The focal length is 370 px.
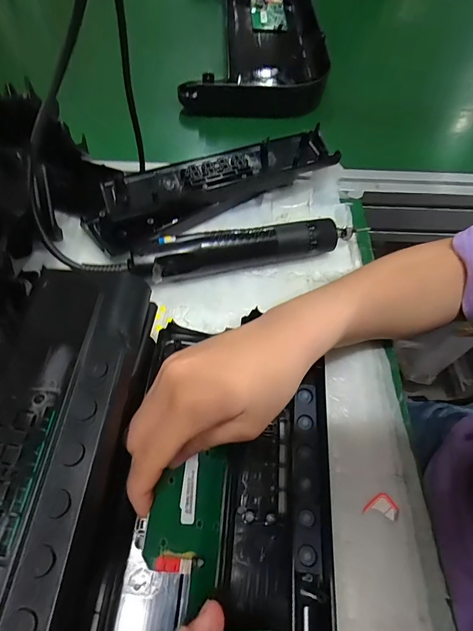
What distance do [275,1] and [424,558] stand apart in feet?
2.911

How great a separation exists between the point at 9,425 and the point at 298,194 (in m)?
0.363

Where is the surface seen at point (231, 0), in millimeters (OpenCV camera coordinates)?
(-10, -572, 708)

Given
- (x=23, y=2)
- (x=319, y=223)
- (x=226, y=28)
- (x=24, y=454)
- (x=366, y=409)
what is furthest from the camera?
(x=23, y=2)

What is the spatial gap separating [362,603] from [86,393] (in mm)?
214

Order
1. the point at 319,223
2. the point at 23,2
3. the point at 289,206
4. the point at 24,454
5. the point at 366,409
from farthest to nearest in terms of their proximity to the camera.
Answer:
the point at 23,2
the point at 289,206
the point at 319,223
the point at 366,409
the point at 24,454

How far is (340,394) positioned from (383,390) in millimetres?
38

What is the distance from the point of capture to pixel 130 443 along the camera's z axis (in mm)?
209

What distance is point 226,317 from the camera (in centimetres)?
33.3

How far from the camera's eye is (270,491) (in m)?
0.254

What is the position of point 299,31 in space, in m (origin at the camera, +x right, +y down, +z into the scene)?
(0.103, -0.459, 0.631)

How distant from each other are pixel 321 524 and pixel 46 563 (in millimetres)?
170

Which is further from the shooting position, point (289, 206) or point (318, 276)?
point (289, 206)

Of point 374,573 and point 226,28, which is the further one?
point 226,28

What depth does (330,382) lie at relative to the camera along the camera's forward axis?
303 millimetres

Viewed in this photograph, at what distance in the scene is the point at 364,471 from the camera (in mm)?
270

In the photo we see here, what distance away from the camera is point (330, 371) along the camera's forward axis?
12.13 inches

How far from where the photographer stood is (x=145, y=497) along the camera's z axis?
0.198 metres

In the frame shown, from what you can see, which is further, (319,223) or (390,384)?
(319,223)

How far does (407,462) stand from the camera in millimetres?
276

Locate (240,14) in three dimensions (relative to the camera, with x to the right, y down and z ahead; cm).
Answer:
(0.7, -54.8, 71.0)

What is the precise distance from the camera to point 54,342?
0.201 metres

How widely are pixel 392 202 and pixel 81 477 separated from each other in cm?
45.1
